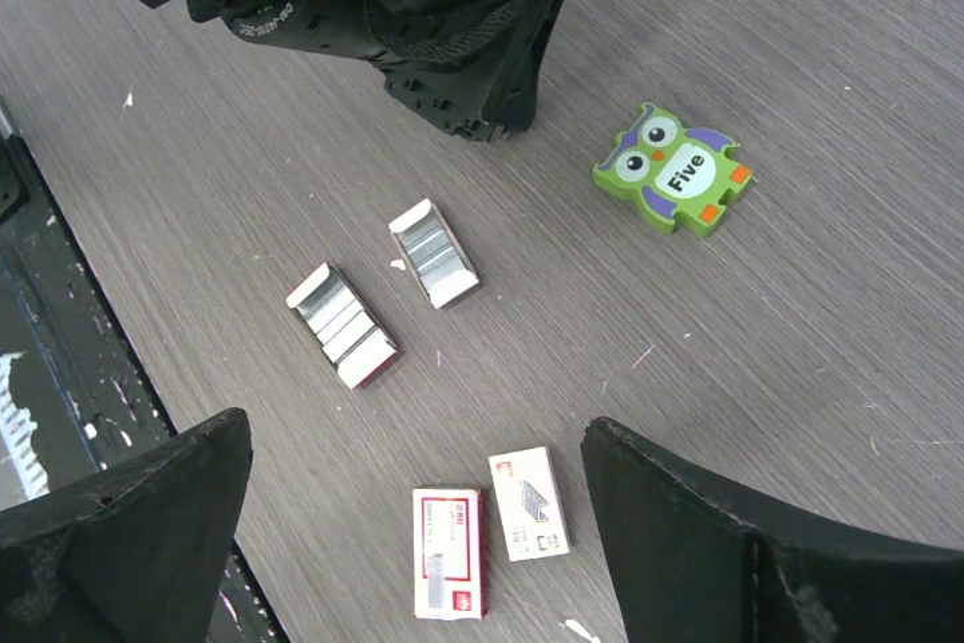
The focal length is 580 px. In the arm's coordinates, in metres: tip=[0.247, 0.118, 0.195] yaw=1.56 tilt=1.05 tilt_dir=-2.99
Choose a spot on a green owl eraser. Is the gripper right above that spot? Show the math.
Green owl eraser: at (670, 170)
Where the gripper would land: (505, 410)
Error right in the picture ≈ 0.094 m
Error up in the picture ≈ 0.125 m
Picture right, in the arm's axes = (cos(yaw), sin(yaw)) = (cos(1.56), sin(1.56)) = (0.011, 1.000)
Picture up, in the arm's axes = (-sin(yaw), cos(yaw)) = (-1.000, 0.011)
Move = error right × picture right + error up × picture up = 0.094 × (0.011, 1.000) + 0.125 × (-1.000, 0.011) = (-0.124, 0.095) m
Target = tip + move = (0.247, 0.118) + (-0.124, 0.095) = (0.123, 0.213) m
Distance to move = √((-0.124)² + 0.095²) = 0.156 m
Lined up (within 0.02 m)? 0.156 ≥ 0.02, so no
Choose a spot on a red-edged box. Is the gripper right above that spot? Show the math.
Red-edged box: at (449, 508)
Where the gripper would land: (505, 410)
Error right in the picture ≈ -0.030 m
Error up in the picture ≈ -0.053 m
Picture right, in the arm's axes = (cos(yaw), sin(yaw)) = (cos(1.56), sin(1.56)) = (0.011, 1.000)
Picture up, in the arm's axes = (-sin(yaw), cos(yaw)) = (-1.000, 0.011)
Move = error right × picture right + error up × picture up = -0.030 × (0.011, 1.000) + (-0.053) × (-1.000, 0.011) = (0.053, -0.031) m
Target = tip + move = (0.247, 0.118) + (0.053, -0.031) = (0.300, 0.087) m
Distance to move = √(0.053² + (-0.031)²) = 0.061 m
Lined up (within 0.02 m)? 0.061 ≥ 0.02, so no
